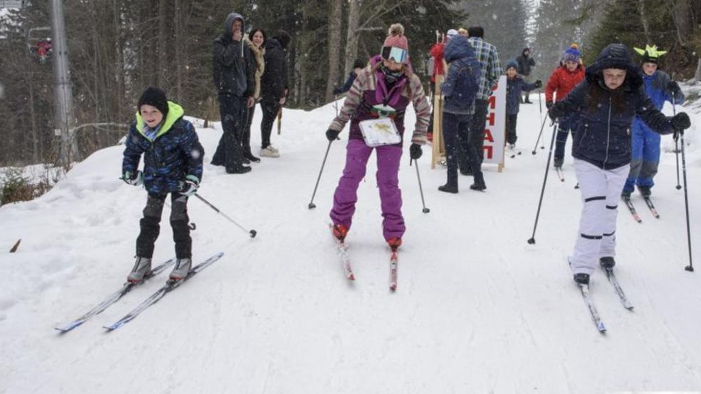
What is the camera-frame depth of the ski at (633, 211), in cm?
659.0
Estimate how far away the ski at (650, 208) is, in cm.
671.5
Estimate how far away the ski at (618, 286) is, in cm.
443.0
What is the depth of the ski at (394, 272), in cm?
469.5
